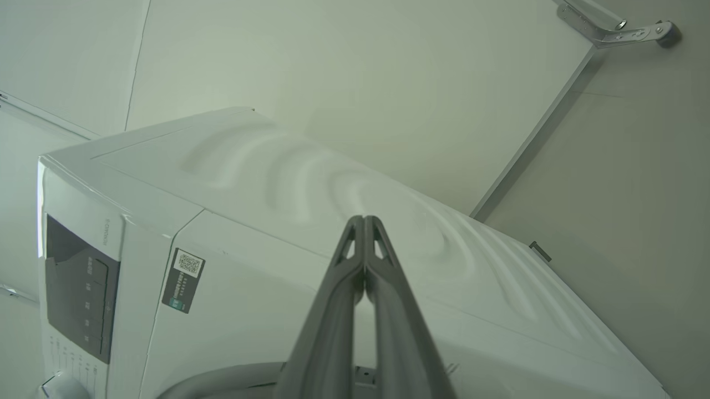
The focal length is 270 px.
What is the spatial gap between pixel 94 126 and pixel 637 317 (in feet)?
4.76

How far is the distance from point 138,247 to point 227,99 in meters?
0.74

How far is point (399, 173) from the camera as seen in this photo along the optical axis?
858mm

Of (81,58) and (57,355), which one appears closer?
(57,355)

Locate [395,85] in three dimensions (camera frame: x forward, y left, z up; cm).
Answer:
(76.0, -11.9, 37.3)

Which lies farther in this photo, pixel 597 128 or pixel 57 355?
pixel 597 128

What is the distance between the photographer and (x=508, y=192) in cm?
85.2

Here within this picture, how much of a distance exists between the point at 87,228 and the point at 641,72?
1.03 metres

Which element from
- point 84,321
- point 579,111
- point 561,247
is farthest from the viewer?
point 579,111

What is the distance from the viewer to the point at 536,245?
2.207 ft

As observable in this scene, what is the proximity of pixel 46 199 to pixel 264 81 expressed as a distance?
2.296 ft

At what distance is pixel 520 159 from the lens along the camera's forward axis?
0.87m

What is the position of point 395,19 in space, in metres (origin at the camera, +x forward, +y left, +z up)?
(0.695, -0.109, 0.516)

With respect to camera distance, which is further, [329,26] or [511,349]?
[329,26]

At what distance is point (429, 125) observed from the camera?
79.7 centimetres

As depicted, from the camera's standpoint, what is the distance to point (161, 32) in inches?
29.38

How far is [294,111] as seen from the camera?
80.9 cm

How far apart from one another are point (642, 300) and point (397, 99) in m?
0.69

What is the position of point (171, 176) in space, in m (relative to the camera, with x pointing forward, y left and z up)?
(0.251, 0.168, 0.039)

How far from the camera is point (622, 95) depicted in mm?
622

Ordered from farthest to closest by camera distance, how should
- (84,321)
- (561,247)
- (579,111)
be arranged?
(579,111)
(561,247)
(84,321)

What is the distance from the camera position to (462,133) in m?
0.80

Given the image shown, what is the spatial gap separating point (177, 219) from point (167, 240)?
0.02 meters
